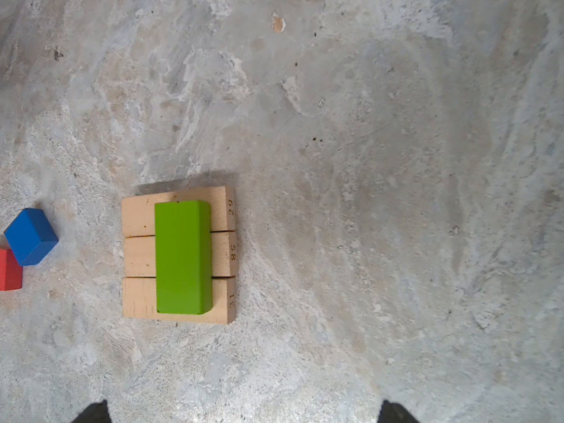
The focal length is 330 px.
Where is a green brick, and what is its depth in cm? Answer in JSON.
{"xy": [182, 220], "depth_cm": 18.7}
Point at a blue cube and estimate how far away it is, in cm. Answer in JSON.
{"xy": [31, 236], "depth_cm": 24.6}
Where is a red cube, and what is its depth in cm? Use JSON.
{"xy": [1, 271], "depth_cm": 25.6}
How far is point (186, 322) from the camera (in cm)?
21.9
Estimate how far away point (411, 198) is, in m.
0.17
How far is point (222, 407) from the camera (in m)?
0.21
